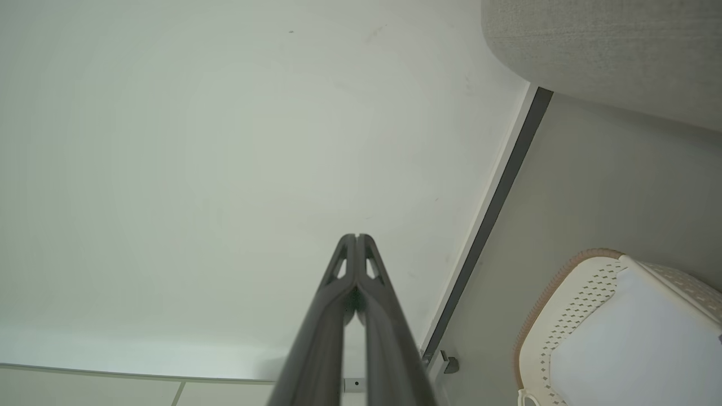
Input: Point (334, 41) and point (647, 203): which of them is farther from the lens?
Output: Point (334, 41).
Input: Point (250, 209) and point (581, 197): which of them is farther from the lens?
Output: Point (250, 209).
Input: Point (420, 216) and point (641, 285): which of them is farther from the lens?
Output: Point (420, 216).
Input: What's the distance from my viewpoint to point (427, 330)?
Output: Maybe 106.4 centimeters.
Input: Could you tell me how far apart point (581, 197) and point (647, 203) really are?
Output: Just about 12.2 centimeters.
